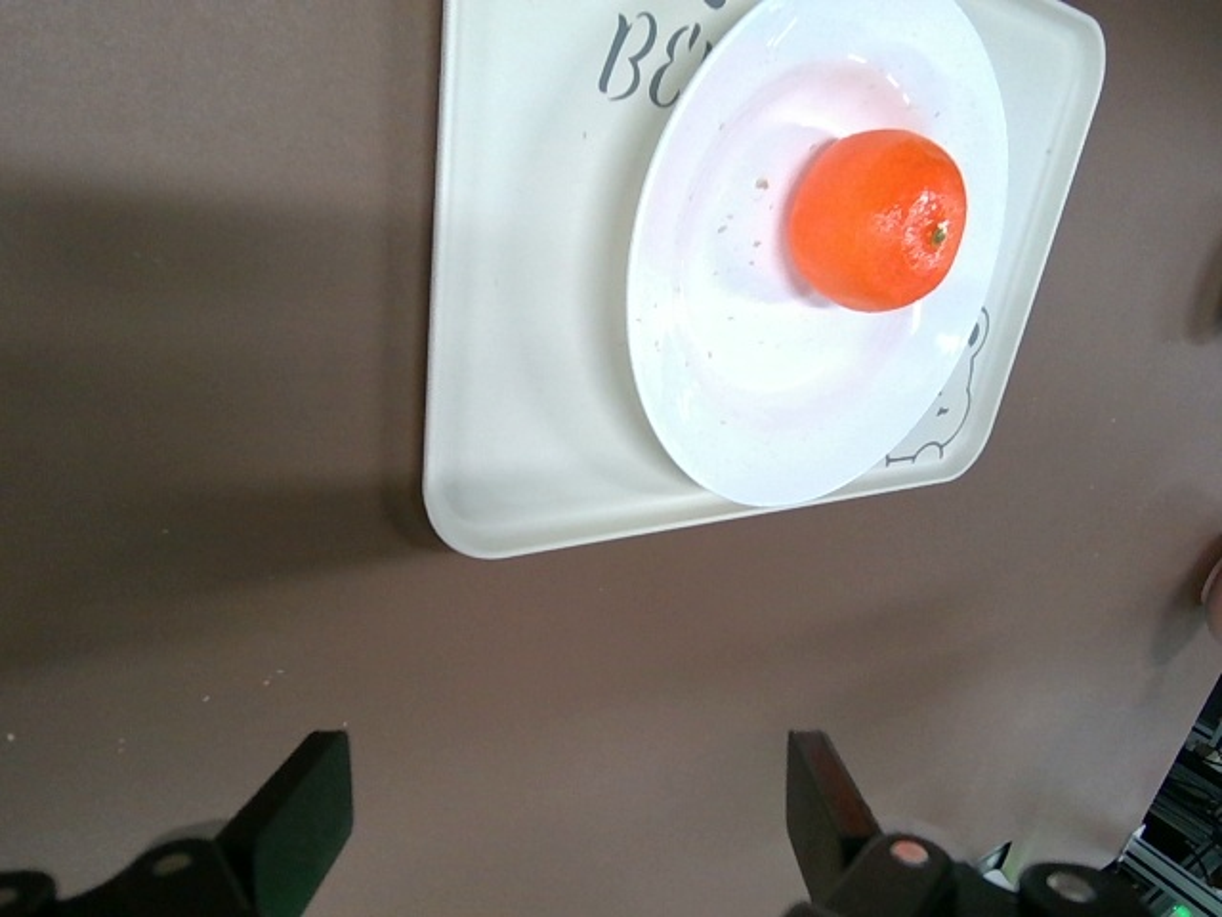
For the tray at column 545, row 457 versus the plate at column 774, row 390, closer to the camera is the tray.
